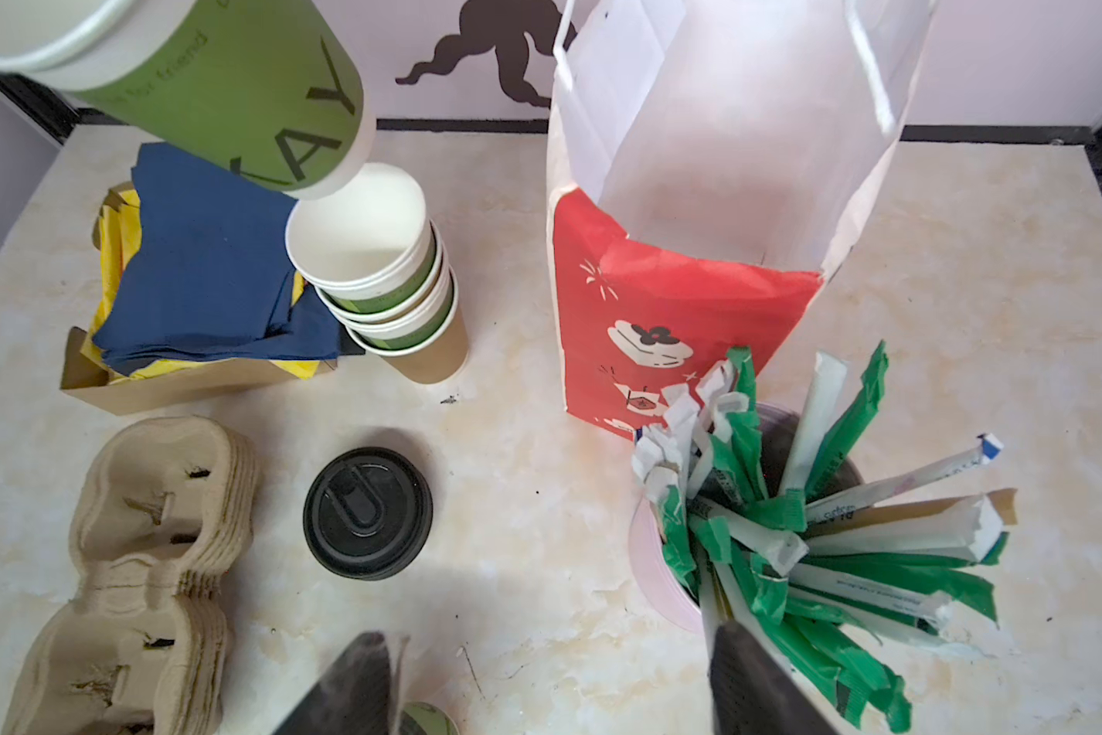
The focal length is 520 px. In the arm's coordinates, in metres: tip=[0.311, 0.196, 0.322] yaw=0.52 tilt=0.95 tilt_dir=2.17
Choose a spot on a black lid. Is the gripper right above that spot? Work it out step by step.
Black lid: at (370, 506)
Spot straight below the gripper: (594, 643)
Error right in the picture ≈ -0.156 m
Error up in the picture ≈ 0.084 m
Picture right, in the arm's axes = (cos(yaw), sin(yaw)) = (cos(0.52), sin(0.52)) = (0.868, 0.497)
Picture up, in the arm's axes = (-sin(yaw), cos(yaw)) = (-0.497, 0.868)
Move = error right × picture right + error up × picture up = -0.156 × (0.868, 0.497) + 0.084 × (-0.497, 0.868) = (-0.177, -0.005) m
New position = tip + move = (0.311, 0.196) + (-0.177, -0.005) = (0.134, 0.191) m
Distance to move = √((-0.177)² + (-0.005)²) = 0.177 m
Lined up (within 0.02 m)? 0.177 ≥ 0.02, so no
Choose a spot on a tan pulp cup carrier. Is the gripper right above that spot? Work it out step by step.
Tan pulp cup carrier: at (113, 712)
Spot straight below the gripper: (594, 643)
Error right in the picture ≈ -0.316 m
Error up in the picture ≈ -0.036 m
Picture right, in the arm's axes = (cos(yaw), sin(yaw)) = (cos(0.52), sin(0.52)) = (0.868, 0.497)
Picture up, in the arm's axes = (-sin(yaw), cos(yaw)) = (-0.497, 0.868)
Move = error right × picture right + error up × picture up = -0.316 × (0.868, 0.497) + (-0.036) × (-0.497, 0.868) = (-0.256, -0.188) m
New position = tip + move = (0.311, 0.196) + (-0.256, -0.188) = (0.055, 0.008) m
Distance to move = √((-0.256)² + (-0.188)²) = 0.318 m
Lined up (within 0.02 m)? 0.318 ≥ 0.02, so no
